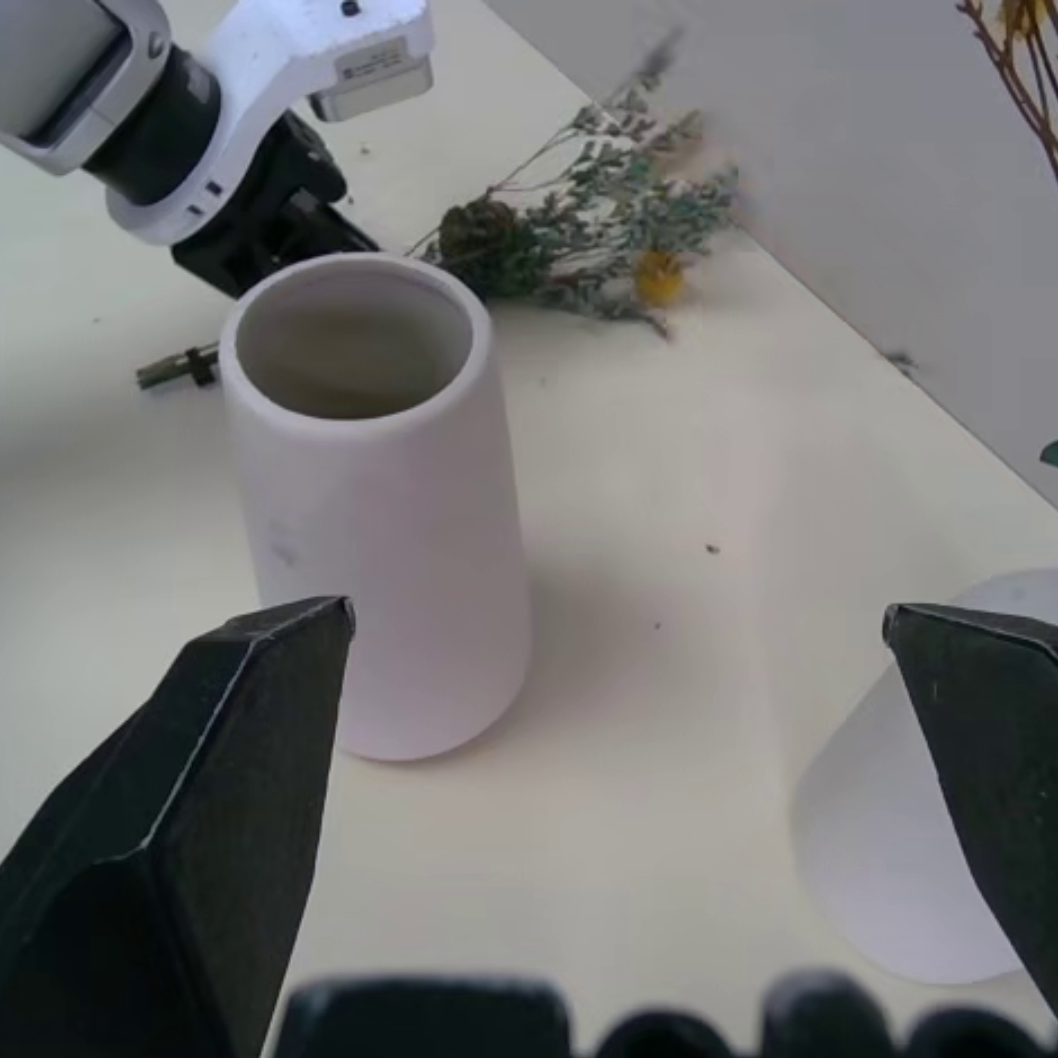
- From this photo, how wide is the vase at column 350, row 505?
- About 2.5 inches.
